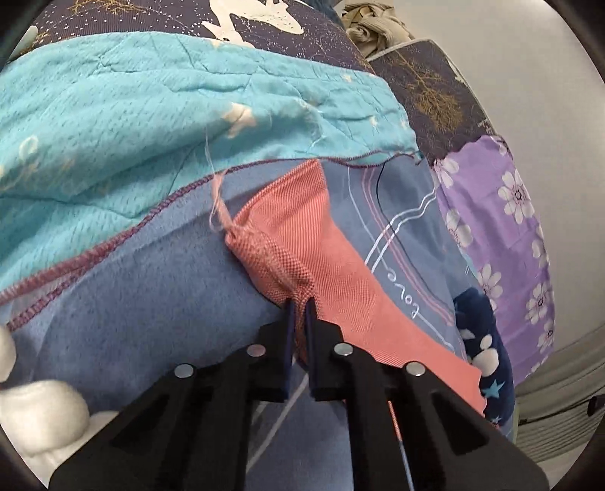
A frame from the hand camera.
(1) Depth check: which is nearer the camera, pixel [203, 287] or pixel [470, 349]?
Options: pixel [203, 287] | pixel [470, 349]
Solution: pixel [203, 287]
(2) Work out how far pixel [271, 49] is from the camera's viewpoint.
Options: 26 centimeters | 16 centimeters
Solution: 16 centimeters
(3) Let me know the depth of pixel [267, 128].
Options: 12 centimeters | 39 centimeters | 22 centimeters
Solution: 12 centimeters
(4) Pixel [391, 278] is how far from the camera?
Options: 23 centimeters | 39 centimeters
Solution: 23 centimeters
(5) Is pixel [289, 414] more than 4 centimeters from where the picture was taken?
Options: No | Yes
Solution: Yes
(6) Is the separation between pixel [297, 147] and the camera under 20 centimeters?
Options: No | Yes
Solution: Yes
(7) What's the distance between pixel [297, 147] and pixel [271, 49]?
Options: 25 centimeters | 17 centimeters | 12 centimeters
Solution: 12 centimeters
